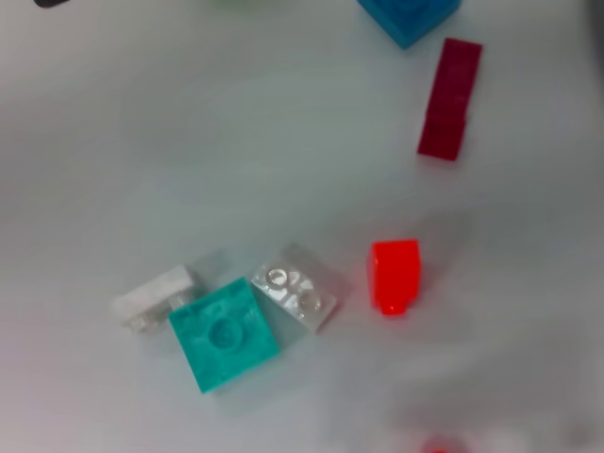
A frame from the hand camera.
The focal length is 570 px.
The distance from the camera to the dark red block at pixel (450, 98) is 9 in.
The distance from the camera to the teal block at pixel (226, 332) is 8 in.
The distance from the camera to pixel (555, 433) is 8 in.
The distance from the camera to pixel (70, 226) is 9 in.
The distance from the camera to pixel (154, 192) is 9 in.
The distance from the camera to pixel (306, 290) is 8 in.
